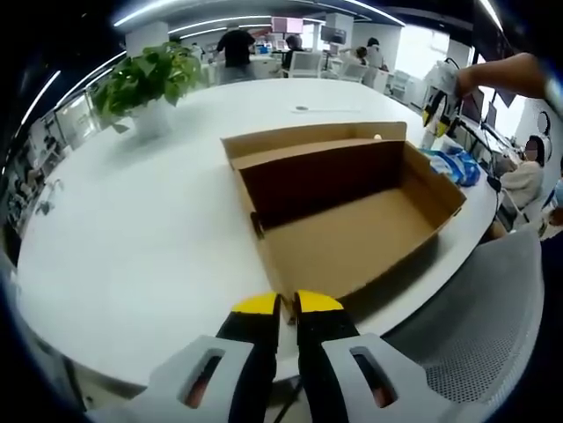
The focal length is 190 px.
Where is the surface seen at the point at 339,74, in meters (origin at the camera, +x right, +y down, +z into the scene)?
(0.842, -2.248, 2.410)

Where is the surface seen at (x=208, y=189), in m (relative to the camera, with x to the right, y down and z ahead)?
(-0.140, -0.036, 0.302)

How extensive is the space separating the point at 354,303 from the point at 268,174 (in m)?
0.186

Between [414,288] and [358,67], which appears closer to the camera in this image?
[414,288]

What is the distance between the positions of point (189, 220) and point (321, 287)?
21.2 cm

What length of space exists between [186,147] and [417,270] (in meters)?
0.537

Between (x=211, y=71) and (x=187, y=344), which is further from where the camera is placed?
(x=211, y=71)

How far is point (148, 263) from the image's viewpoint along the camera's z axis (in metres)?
0.206

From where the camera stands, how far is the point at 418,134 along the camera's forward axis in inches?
20.76

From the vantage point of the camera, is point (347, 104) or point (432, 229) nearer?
point (432, 229)

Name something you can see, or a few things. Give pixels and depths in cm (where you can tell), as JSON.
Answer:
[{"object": "grey mesh chair", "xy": [480, 326]}, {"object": "white round table", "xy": [131, 238], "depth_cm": 22.8}, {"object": "pack", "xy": [453, 165]}, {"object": "potted plant", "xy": [149, 85]}, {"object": "brown shoe box", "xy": [352, 207], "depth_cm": 27.9}]

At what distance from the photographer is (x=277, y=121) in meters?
0.479

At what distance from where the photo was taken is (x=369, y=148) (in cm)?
25.3

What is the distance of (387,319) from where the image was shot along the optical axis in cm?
17.4

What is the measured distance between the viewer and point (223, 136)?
0.424 metres

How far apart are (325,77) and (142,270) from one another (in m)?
3.447

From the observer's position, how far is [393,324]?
168 mm

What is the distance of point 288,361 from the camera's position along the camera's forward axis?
0.147 meters
